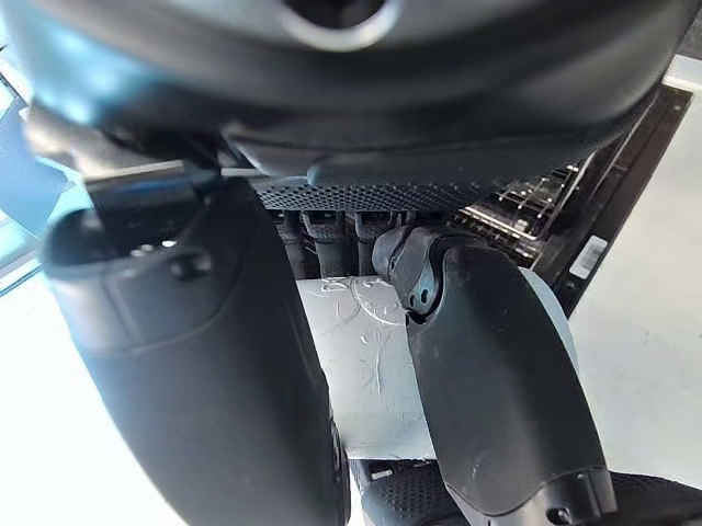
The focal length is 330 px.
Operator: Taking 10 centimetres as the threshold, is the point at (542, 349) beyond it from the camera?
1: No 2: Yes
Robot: 1
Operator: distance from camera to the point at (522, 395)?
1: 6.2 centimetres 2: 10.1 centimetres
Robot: 1
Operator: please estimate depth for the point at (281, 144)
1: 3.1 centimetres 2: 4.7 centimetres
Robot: 2
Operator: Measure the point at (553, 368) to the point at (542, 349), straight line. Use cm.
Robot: 0.4 centimetres.
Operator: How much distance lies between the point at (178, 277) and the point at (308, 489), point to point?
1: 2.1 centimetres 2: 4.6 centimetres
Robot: 2
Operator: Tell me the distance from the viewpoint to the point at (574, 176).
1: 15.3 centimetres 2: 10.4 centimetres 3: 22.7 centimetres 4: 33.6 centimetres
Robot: 4
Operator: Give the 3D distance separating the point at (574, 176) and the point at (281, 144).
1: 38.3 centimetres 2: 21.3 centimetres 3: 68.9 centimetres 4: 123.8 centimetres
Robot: 1
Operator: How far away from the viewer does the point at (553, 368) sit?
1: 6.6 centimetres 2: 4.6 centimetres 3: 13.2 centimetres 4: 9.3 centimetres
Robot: 1
